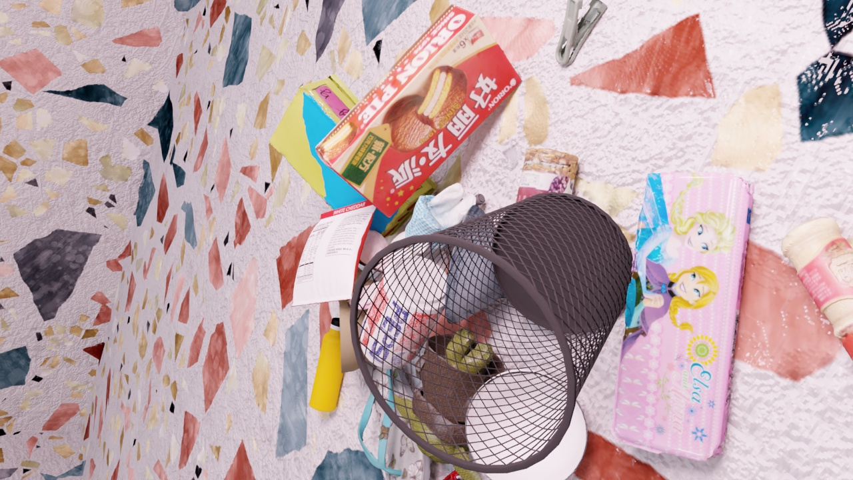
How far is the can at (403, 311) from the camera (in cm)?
71.3
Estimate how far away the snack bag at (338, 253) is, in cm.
80.2
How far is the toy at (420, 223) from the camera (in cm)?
77.0
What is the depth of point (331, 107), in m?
0.82
